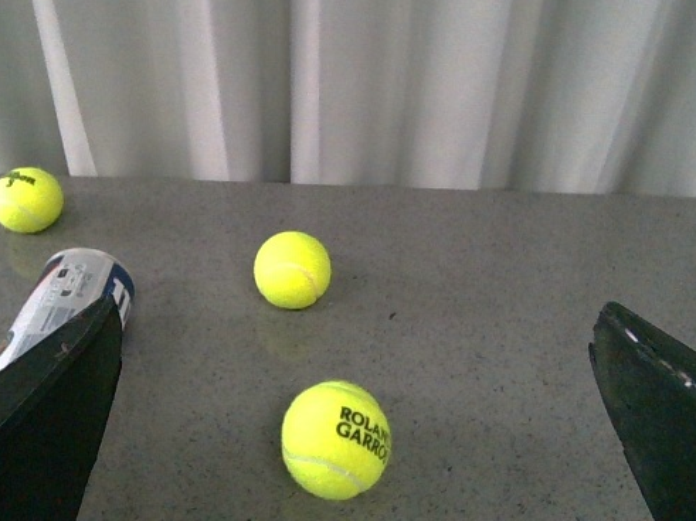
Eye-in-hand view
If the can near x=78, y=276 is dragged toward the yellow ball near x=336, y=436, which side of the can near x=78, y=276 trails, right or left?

Left.

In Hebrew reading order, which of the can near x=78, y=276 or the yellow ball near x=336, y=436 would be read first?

The yellow ball.

